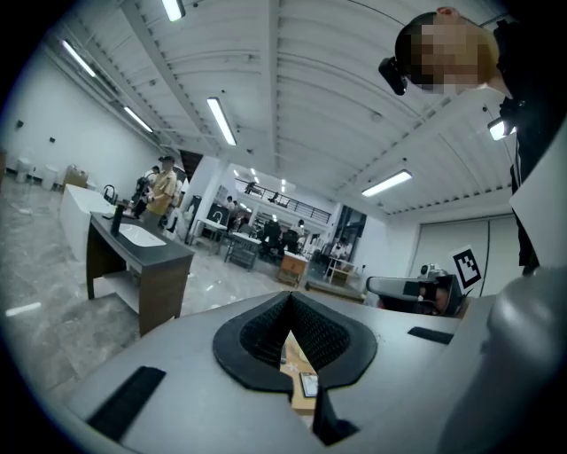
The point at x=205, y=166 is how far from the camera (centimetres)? 371.1 centimetres.
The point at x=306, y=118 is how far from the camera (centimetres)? 171.8 centimetres.
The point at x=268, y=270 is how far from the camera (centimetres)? 344.0 centimetres.
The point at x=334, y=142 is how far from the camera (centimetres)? 201.4 centimetres.
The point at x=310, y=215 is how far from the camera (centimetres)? 507.1 centimetres.
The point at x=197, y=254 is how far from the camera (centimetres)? 273.5 centimetres.
